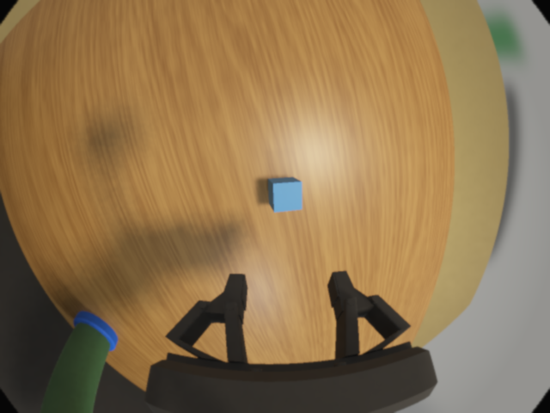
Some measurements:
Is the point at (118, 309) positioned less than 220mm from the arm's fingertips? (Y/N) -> N
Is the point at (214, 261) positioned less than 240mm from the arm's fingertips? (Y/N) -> Y
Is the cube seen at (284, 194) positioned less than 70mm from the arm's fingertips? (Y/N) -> N
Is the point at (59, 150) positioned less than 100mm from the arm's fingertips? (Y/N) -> N
